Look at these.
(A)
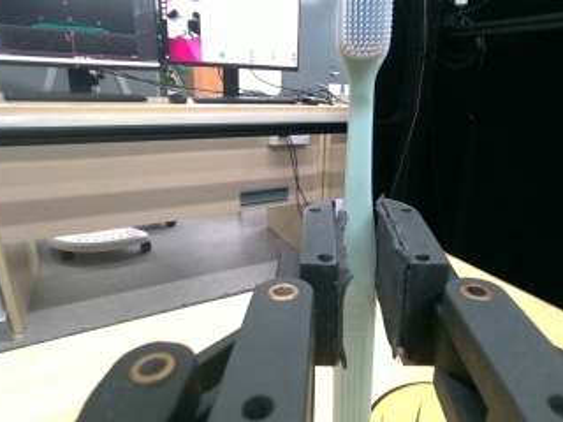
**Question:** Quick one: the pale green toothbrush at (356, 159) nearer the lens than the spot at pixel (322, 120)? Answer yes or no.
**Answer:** yes

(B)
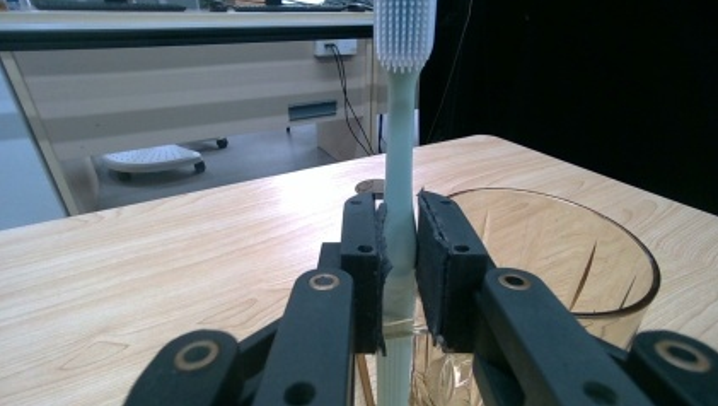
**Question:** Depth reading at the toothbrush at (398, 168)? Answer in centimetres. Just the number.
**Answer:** 11

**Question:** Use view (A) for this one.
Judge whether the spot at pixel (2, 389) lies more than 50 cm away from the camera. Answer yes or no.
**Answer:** no

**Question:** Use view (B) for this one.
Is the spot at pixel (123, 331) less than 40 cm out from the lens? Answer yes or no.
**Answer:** yes

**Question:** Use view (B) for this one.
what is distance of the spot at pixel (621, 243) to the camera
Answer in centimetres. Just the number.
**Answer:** 13

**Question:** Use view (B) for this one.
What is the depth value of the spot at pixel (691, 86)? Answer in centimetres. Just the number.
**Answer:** 90

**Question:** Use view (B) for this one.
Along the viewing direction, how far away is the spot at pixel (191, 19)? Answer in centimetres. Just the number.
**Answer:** 106

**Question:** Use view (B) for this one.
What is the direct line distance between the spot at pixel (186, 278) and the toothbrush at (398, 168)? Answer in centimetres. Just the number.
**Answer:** 22

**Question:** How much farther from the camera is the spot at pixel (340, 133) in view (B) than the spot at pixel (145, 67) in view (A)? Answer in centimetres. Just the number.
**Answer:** 27

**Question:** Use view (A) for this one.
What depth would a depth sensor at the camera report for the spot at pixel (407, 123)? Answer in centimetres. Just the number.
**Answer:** 138

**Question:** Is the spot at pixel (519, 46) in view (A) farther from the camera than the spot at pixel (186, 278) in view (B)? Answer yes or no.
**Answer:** yes

